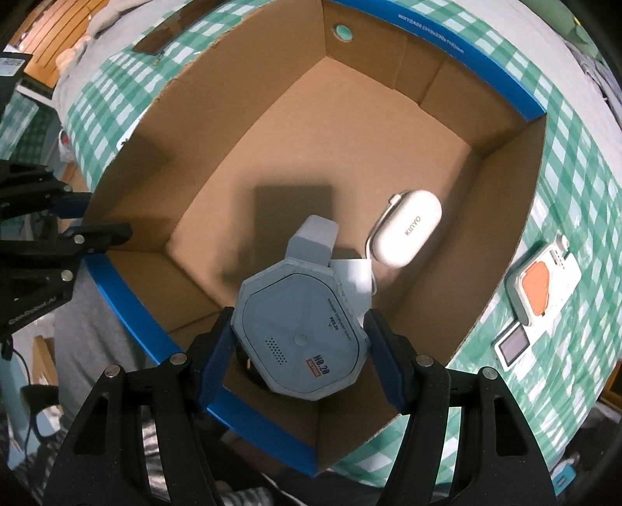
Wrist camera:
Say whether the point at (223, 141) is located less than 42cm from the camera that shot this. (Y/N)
Y.
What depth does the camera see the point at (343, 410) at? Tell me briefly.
Around 13.8cm.
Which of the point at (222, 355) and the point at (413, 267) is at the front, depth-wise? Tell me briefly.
It's the point at (222, 355).
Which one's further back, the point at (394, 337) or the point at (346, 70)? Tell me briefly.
The point at (346, 70) is deeper.
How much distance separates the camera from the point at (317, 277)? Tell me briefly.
Its depth is about 10.1cm.
